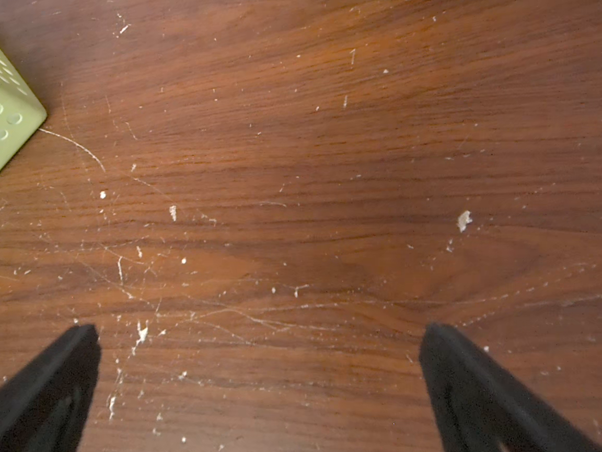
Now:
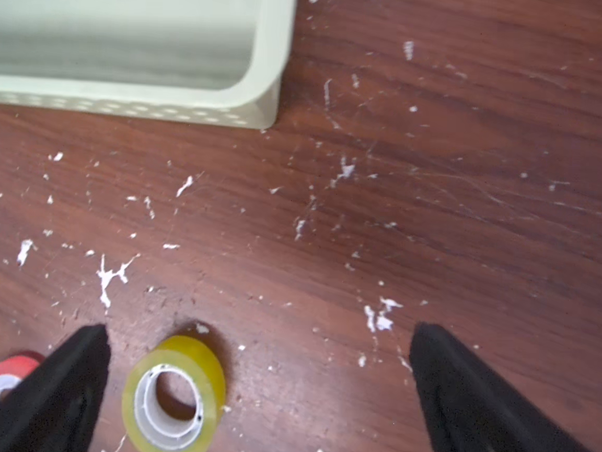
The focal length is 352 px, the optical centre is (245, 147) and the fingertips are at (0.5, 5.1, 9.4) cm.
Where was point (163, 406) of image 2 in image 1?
out of view
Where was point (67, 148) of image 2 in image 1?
out of view
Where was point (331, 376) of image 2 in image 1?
out of view
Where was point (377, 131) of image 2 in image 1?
[161, 289]
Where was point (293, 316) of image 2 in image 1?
out of view
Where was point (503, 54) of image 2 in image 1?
[238, 193]
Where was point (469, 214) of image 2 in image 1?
[240, 342]
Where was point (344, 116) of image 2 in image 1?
[134, 285]
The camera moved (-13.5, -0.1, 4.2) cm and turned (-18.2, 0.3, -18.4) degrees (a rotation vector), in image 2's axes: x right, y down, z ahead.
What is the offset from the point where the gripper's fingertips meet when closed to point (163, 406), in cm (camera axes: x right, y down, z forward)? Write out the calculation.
In image 1: out of view, so can't triangulate
Depth ~ 18.7 cm
Right of the camera ~ -4.4 cm
Down from the camera ~ 12.9 cm
Offset = (right, down, depth) - fingertips = (-4.4, 12.9, 18.7) - (0.5, 5.1, 9.4) = (-4.9, 7.8, 9.3) cm
Between the fingers? no
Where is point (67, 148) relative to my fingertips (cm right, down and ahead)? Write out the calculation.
In image 1: out of view, so can't triangulate
Depth ~ 22.0 cm
Right of the camera = (x - centre x) * depth / focal length = (67 - 245) * 22.0 / 352 = -11.1 cm
Down from the camera = (y - centre y) * depth / focal length = (148 - 147) * 22.0 / 352 = 0.1 cm
Offset = (right, down, depth) - fingertips = (-11.1, 0.1, 22.0) - (0.5, 5.1, 9.4) = (-11.6, -5.0, 12.6) cm
Between the fingers? no
